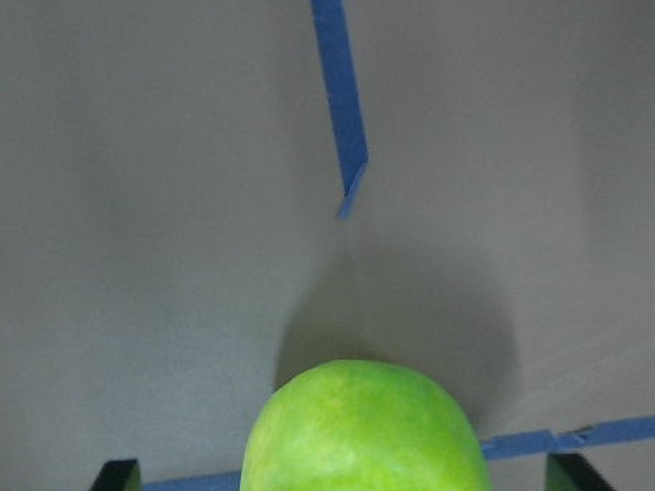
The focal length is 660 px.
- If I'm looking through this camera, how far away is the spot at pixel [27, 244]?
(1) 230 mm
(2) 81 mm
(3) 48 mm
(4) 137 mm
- 1
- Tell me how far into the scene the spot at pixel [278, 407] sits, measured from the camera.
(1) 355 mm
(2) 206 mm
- 2
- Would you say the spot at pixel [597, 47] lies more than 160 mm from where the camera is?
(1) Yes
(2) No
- 1
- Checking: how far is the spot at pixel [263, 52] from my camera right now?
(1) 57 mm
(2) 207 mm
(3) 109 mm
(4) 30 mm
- 2
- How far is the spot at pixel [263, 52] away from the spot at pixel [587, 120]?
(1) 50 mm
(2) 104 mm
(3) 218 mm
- 2
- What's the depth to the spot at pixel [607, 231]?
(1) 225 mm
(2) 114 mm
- 1
